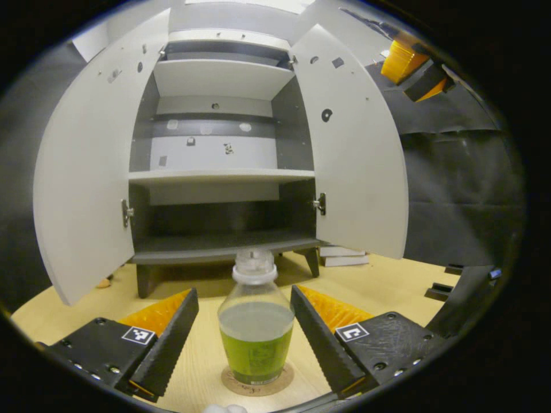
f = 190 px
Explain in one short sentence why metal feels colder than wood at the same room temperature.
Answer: Metal conducts heat away from your skin faster than wood does.
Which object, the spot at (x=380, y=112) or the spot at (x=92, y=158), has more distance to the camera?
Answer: the spot at (x=380, y=112)
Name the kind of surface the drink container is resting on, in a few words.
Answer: A light wooden tabletop
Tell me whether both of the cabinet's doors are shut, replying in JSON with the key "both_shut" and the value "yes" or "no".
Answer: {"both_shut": "no"}
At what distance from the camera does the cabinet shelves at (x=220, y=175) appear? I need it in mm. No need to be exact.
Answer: 357 millimeters
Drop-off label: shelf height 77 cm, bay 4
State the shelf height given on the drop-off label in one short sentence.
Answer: The shelf height on the label is 77 cm.
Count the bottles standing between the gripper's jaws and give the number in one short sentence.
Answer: There is one bottle between the jaws.
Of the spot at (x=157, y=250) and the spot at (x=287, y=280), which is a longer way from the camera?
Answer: the spot at (x=287, y=280)
